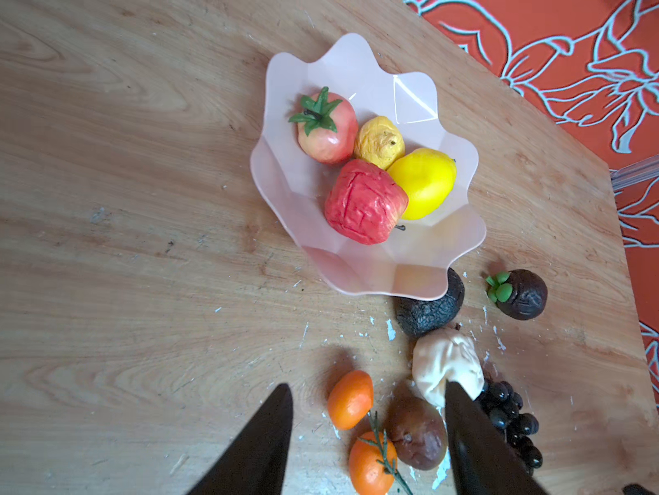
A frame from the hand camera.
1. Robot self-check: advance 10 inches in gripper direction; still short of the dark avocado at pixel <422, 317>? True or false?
false
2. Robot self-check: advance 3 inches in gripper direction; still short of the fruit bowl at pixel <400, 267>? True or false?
true
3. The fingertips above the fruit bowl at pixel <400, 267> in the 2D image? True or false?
false
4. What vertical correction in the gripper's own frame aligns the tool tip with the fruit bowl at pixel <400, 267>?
6.4 centimetres down
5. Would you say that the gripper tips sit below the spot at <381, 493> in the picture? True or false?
false
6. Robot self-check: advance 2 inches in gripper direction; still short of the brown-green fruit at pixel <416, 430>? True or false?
true
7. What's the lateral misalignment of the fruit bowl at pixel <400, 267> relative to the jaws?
3.7 centimetres to the right
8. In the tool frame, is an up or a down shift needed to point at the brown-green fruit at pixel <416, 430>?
down
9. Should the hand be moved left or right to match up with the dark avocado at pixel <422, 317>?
right
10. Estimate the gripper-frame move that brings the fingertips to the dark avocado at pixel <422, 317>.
5.7 centimetres to the right, 9.8 centimetres down, 14.8 centimetres forward
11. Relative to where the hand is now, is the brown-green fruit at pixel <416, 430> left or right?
right
